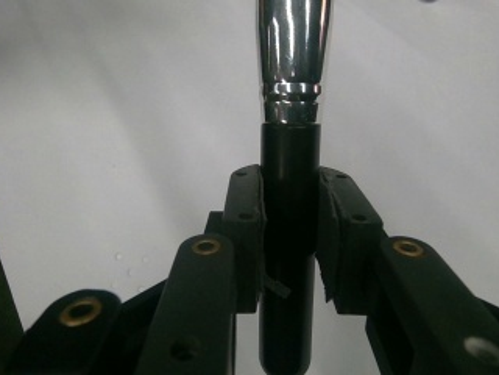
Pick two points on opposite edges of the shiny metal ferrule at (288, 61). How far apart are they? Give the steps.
Physical span: about 1.4 cm
Opposite edges: (261, 61), (323, 61)
Span in the image = 323 - 261 = 62 px
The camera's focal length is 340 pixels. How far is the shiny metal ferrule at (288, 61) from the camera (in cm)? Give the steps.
Distance from the camera = focal length * physical span / span in the image = 340 * 1.4 / 62 = 7.7 cm
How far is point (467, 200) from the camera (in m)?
0.178
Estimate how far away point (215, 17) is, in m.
0.252
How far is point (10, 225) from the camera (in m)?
0.189
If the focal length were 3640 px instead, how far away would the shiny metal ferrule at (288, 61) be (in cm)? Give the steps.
Distance from the camera = focal length * physical span / span in the image = 3640 * 1.4 / 62 = 82.2 cm
